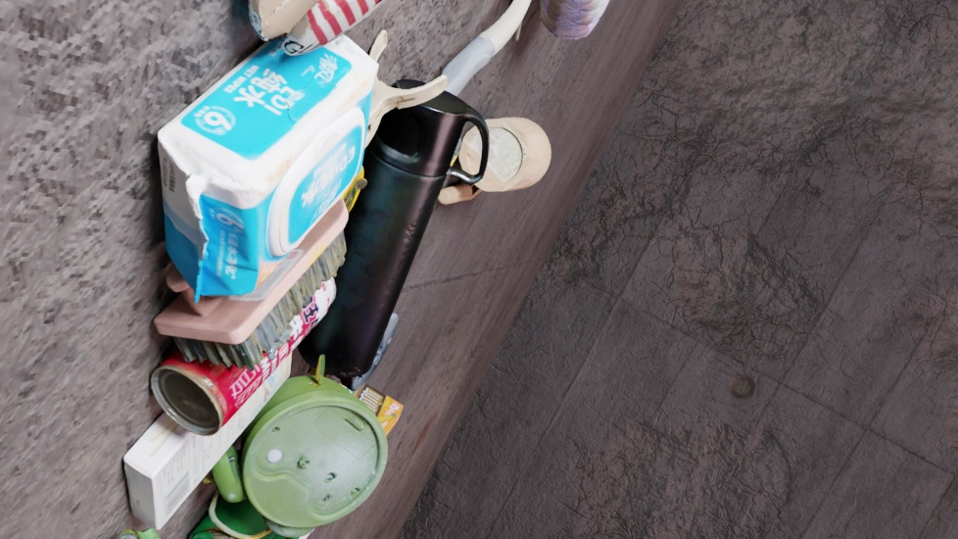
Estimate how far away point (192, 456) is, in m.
0.619
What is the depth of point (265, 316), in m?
0.501
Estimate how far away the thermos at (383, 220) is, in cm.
71.3
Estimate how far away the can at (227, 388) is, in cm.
57.8
